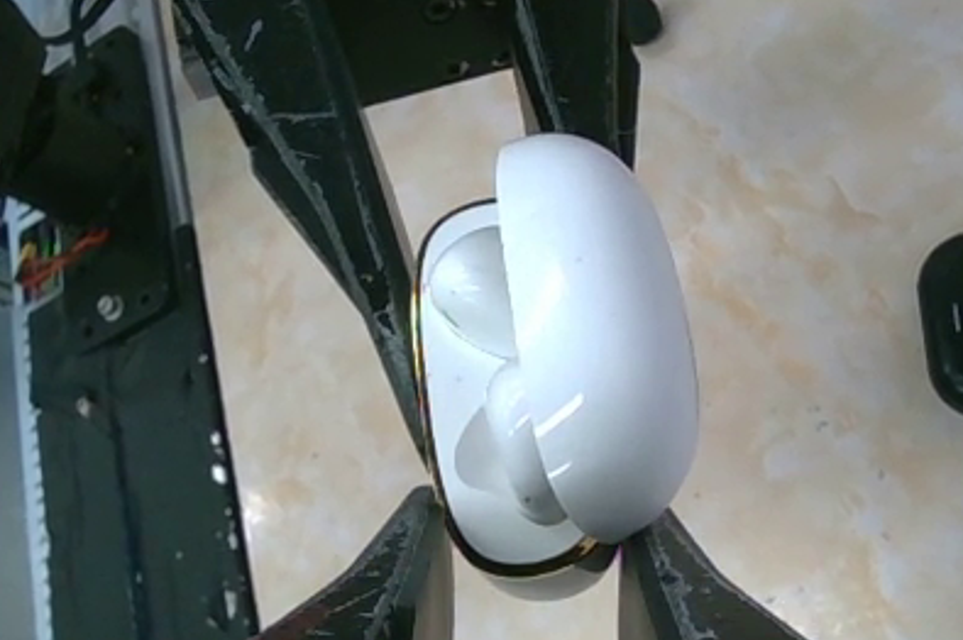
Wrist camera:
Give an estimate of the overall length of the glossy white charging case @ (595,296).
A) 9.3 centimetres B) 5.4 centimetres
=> B
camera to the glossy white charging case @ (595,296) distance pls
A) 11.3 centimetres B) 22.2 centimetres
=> A
